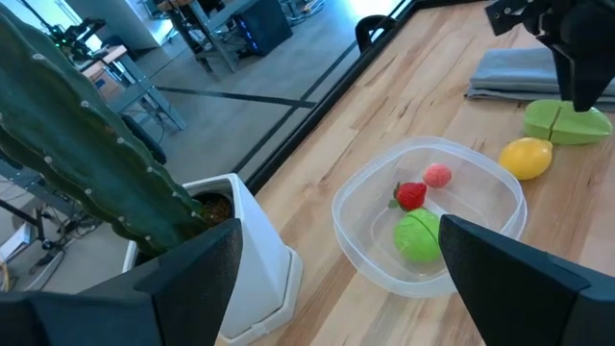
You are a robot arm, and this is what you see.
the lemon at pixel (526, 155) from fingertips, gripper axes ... Right by 214 mm, down by 34 mm, forward by 214 mm.
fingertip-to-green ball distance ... 218 mm.
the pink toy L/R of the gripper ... Right.
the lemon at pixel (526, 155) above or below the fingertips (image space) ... Above.
